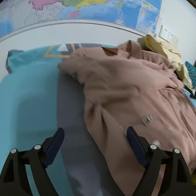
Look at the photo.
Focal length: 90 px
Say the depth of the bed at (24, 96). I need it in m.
0.16
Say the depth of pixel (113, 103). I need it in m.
0.16
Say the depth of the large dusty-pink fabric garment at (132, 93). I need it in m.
0.17
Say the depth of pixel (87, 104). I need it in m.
0.16
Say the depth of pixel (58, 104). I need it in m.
0.17
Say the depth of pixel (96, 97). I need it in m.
0.16
